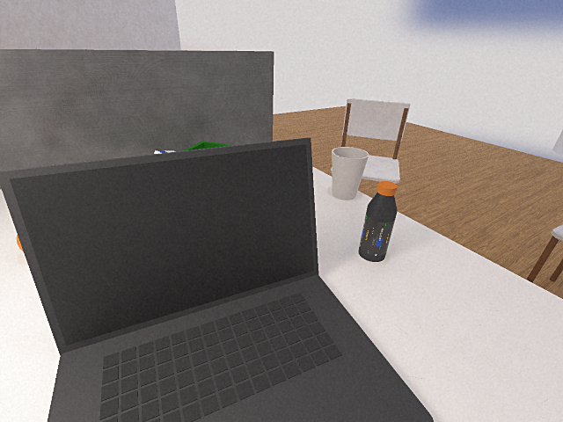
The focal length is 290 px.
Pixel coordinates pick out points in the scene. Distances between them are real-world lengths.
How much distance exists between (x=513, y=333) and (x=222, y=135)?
0.89 m

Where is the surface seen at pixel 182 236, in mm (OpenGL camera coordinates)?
(-128, -34, -381)

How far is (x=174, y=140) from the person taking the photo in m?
0.91

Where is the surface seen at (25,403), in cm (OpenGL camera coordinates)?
(-27.4, -20.6, -31.6)

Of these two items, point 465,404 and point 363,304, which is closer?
point 465,404

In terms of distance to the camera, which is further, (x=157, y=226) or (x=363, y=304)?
(x=363, y=304)

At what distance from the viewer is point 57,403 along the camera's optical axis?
305mm

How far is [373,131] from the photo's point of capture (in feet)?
6.93

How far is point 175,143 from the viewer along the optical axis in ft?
3.01

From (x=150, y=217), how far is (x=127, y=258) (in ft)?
0.18

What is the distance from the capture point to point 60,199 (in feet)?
1.04

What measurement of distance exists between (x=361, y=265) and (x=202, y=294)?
0.28 m

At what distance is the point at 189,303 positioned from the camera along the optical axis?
0.40 m

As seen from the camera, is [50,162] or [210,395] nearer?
[210,395]

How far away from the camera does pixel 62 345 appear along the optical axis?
1.151 feet

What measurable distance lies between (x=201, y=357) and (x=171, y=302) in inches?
3.32

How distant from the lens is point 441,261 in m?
0.54

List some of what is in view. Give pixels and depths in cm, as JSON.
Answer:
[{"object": "bottle", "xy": [378, 222], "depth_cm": 49.3}, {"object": "cup", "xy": [347, 171], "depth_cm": 69.0}, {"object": "laptop", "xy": [195, 292], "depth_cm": 40.4}]
